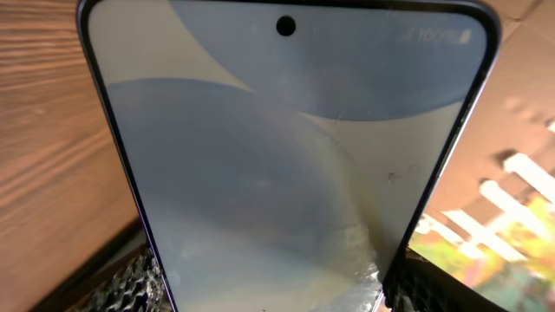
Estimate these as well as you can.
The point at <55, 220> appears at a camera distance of 22 centimetres.
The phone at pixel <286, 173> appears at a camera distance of 7 centimetres.
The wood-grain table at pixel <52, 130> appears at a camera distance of 16 centimetres.
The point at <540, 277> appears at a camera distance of 101 centimetres.
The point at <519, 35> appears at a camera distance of 72 centimetres.
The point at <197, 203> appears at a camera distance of 8 centimetres.
